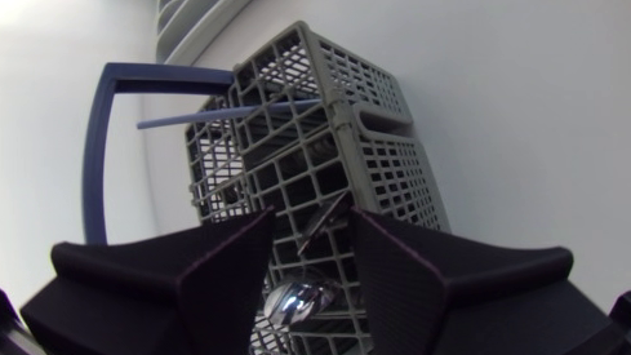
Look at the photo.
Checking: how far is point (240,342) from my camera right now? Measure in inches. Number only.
3.0
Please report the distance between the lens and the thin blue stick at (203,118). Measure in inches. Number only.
5.9
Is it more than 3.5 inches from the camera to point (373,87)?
yes
